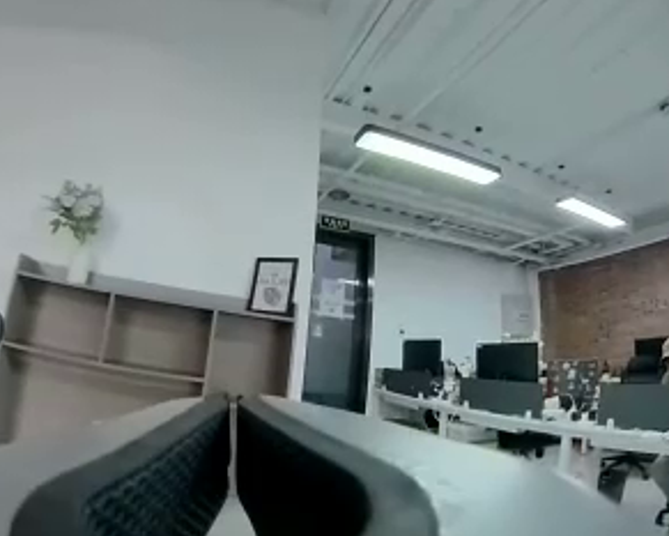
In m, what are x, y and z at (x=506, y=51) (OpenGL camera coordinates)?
(1.164, 1.293, -1.943)

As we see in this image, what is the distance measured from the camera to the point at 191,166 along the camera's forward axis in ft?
3.858

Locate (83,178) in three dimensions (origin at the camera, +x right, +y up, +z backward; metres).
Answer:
(-0.878, 0.306, -0.984)

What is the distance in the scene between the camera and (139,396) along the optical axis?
98.2 centimetres

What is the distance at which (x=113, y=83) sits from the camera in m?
1.074

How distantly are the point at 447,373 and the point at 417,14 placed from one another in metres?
3.197

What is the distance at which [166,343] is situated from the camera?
3.439 feet

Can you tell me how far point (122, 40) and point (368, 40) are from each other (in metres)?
1.433

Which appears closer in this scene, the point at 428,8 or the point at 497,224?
the point at 428,8

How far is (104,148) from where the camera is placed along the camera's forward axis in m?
1.031

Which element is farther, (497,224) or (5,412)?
(497,224)

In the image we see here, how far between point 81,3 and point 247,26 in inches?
33.03

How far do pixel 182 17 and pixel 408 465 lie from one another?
183.5 centimetres

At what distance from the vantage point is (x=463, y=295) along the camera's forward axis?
17.260 ft

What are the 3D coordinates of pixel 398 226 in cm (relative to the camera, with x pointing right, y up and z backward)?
(82.9, 51.5, -452.6)

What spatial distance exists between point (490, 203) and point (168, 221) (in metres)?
3.837

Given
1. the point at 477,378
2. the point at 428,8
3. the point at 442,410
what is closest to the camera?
the point at 428,8

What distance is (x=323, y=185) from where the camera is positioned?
3.264 m

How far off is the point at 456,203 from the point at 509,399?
6.667 ft

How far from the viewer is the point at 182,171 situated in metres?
1.157

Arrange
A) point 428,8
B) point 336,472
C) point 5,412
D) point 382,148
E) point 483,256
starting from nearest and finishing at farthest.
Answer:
point 336,472 < point 5,412 < point 428,8 < point 382,148 < point 483,256

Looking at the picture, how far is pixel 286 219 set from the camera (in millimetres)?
1310

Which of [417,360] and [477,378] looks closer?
[477,378]
